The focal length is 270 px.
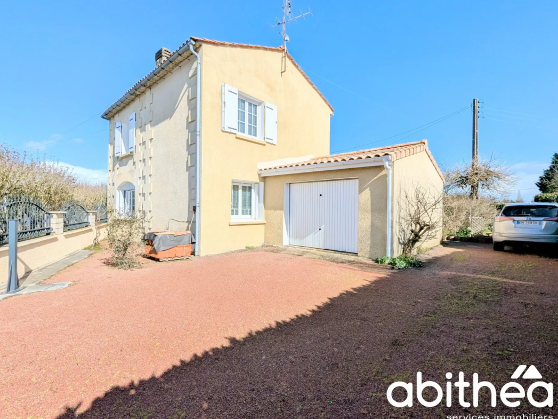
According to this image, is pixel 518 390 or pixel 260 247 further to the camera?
pixel 260 247

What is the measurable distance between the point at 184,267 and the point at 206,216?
2.03m

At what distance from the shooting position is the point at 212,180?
8907mm

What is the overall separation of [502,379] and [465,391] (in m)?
0.45

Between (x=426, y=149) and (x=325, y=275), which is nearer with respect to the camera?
(x=325, y=275)

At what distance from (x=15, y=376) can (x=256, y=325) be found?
8.44 feet

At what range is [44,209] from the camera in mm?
7665

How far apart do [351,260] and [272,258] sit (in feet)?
7.63

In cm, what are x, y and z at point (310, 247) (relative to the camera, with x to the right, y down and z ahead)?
(111, 135, 968)

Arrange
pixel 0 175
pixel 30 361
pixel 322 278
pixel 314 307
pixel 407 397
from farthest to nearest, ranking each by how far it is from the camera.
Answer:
1. pixel 0 175
2. pixel 322 278
3. pixel 314 307
4. pixel 30 361
5. pixel 407 397

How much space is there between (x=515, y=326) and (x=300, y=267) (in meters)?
4.33

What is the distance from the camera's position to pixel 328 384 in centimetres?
251

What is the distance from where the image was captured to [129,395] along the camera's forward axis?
2357 millimetres

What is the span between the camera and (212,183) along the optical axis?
29.2ft

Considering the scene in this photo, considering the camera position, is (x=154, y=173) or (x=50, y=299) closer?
(x=50, y=299)

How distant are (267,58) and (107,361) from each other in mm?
11093

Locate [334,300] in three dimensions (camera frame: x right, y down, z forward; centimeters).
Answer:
(98, 161, 489)

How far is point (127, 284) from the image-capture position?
18.6ft

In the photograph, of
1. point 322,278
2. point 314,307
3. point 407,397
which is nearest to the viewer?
point 407,397

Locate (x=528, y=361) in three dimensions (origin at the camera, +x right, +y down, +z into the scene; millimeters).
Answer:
(2533, 1536, 2851)

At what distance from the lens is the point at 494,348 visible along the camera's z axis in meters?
3.15

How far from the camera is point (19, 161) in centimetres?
1100

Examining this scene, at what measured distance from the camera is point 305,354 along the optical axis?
3046 millimetres
